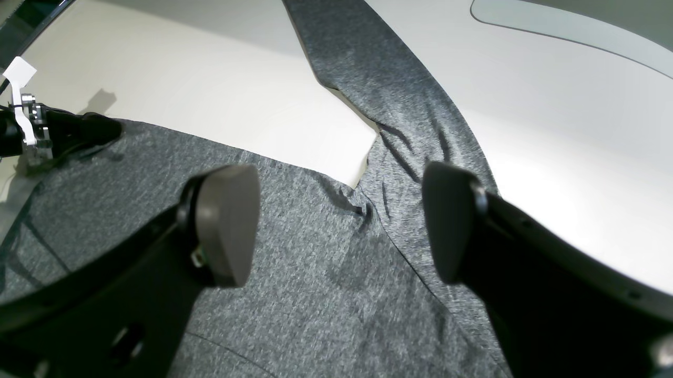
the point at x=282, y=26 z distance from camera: 17.2 inches
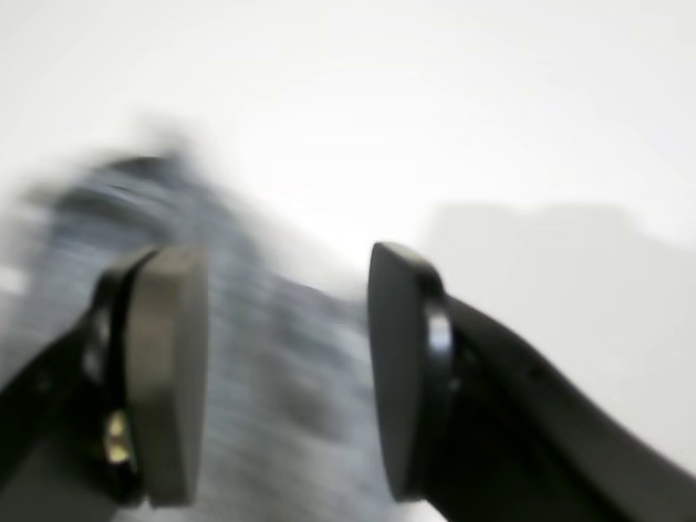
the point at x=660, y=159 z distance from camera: 7.6 inches
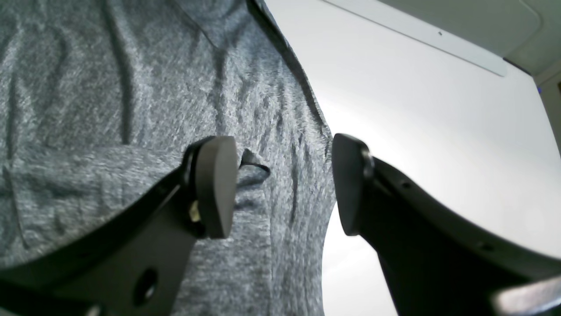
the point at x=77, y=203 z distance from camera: 6.1 inches
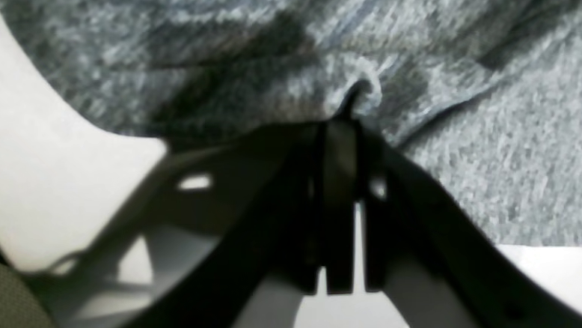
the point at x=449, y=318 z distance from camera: 2.5 inches
